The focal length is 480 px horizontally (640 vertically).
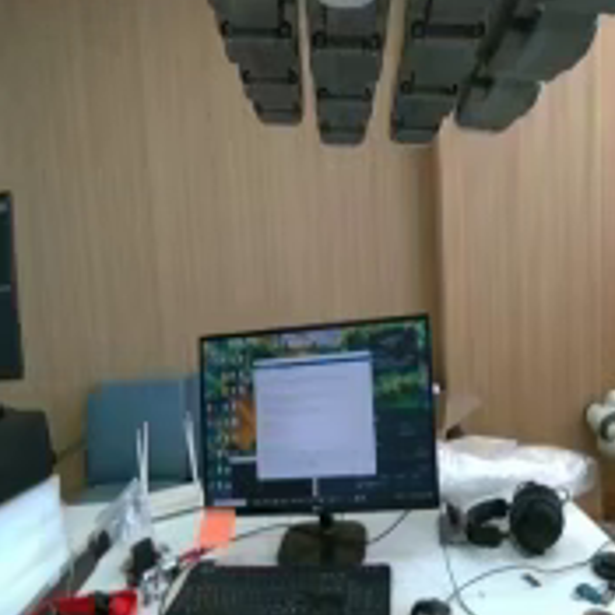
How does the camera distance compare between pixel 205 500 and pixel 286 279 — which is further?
pixel 286 279

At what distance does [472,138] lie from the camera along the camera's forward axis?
8.337 feet

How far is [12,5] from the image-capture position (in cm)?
286.0

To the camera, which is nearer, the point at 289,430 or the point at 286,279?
the point at 289,430

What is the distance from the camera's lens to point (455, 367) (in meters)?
2.552

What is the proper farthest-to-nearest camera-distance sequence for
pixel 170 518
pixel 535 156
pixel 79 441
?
pixel 79 441
pixel 535 156
pixel 170 518

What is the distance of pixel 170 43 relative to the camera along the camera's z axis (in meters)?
2.810

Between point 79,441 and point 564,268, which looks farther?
point 79,441

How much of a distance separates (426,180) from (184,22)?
60.43 inches

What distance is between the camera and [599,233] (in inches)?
99.49

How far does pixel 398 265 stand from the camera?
2750 millimetres

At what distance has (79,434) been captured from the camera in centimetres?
285.2

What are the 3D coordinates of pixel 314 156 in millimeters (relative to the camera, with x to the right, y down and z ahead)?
(42, -646, 2771)

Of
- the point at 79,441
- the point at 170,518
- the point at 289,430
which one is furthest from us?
the point at 79,441

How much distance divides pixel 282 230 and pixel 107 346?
114.9 cm

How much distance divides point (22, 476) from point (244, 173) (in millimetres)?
1855

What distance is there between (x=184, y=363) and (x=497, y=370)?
5.762 feet

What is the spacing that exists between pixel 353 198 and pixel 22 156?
6.318 ft

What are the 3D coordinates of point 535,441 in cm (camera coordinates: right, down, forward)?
(124.3, 54.7, 254.6)

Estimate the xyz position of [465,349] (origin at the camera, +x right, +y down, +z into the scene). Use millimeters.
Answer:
(848, 170, 2546)

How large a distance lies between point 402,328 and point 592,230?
199.1 centimetres

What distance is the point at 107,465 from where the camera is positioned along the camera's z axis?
2.522 meters

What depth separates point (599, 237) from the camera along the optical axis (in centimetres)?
252.7
